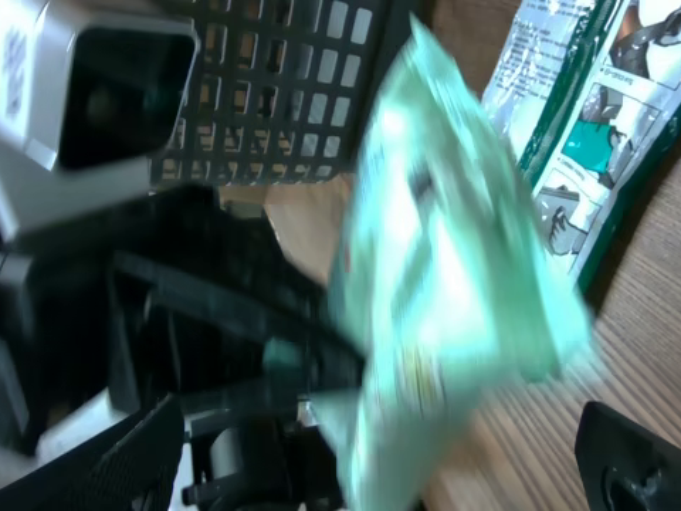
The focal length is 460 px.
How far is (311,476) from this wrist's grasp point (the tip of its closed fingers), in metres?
0.23

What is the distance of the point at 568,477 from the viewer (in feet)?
0.80

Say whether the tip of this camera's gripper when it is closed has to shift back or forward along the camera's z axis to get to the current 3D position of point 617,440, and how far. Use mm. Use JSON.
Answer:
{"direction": "back", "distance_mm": 19}

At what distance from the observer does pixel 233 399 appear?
146 mm

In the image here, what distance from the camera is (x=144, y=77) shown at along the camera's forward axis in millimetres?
131

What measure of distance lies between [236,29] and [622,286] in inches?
12.14

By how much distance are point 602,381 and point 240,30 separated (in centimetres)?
33.1

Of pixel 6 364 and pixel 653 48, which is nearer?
pixel 6 364

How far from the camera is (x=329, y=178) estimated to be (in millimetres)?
457

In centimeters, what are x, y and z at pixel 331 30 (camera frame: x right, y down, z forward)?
(-0.7, -18.0, 36.9)

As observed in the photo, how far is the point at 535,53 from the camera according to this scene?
0.25 meters

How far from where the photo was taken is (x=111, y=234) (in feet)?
0.45

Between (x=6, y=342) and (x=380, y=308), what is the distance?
9.9 centimetres

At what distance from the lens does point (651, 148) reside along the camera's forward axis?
0.19 meters

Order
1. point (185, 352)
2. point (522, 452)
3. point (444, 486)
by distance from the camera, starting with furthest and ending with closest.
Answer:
point (444, 486), point (522, 452), point (185, 352)

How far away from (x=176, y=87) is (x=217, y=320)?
7.1 cm

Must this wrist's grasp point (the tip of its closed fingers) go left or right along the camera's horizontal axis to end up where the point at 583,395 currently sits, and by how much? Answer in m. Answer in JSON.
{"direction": "right", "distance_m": 0.122}

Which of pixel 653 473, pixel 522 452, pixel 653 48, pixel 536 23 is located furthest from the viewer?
pixel 522 452

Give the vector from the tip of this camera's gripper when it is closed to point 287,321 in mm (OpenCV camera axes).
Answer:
(-23, -16, 39)

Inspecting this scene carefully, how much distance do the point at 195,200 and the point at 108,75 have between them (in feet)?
0.17

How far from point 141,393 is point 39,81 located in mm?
91

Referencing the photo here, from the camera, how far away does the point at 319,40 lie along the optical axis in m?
0.37

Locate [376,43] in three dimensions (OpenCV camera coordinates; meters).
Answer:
(0.032, -0.181, 0.390)

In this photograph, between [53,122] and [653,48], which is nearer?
[53,122]

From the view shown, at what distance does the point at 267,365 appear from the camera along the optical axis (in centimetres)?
14.5

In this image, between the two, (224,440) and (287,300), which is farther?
(224,440)

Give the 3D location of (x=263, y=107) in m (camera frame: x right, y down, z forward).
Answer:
(-0.062, -0.122, 0.384)
